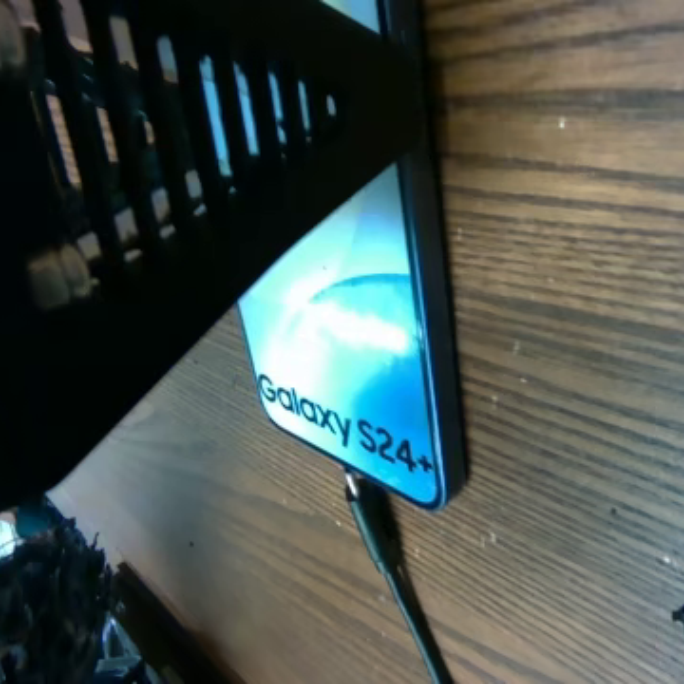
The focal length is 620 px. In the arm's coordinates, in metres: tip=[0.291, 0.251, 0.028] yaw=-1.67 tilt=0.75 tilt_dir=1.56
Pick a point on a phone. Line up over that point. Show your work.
Phone: pixel (346, 316)
Going straight down, the gripper lands at: (549, 445)
Error right in the picture ≈ -0.050 m
Error up in the picture ≈ 0.015 m
Picture right, in the arm's axes = (cos(yaw), sin(yaw)) = (cos(-1.67), sin(-1.67)) = (-0.099, -0.995)
Picture up, in the arm's axes = (-sin(yaw), cos(yaw)) = (0.995, -0.099)
Move = error right · picture right + error up · picture up = -0.050 · (-0.099, -0.995) + 0.015 · (0.995, -0.099) = (0.020, 0.048) m
New position = tip + move = (0.291, 0.251) + (0.020, 0.048) = (0.311, 0.299) m
Distance to move = √(0.020² + 0.048²) = 0.052 m
Lined up already (within 0.02 m)? 0.052 ≥ 0.02, so no
